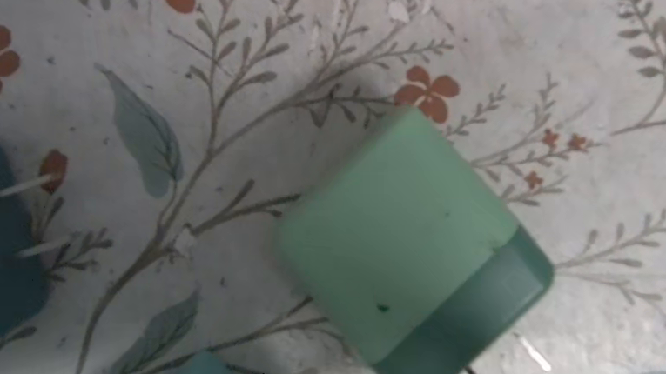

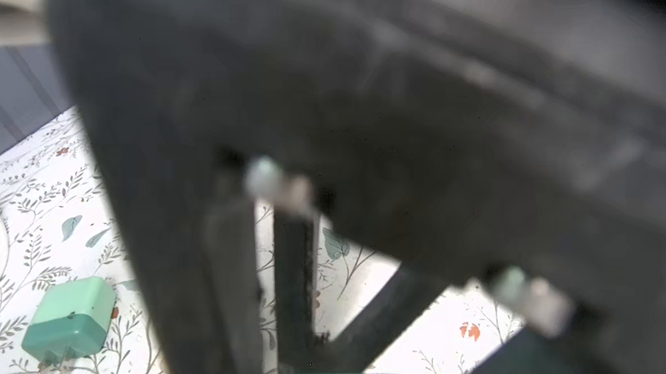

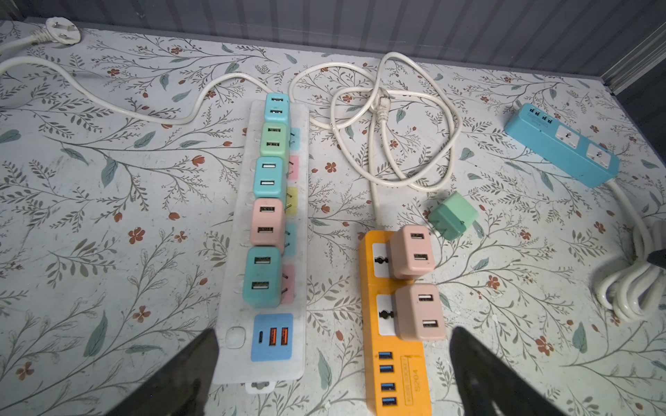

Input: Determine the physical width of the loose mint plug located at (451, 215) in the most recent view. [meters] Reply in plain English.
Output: It's about 0.050 m across.
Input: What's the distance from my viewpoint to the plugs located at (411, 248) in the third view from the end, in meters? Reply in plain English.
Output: About 0.116 m from the camera.
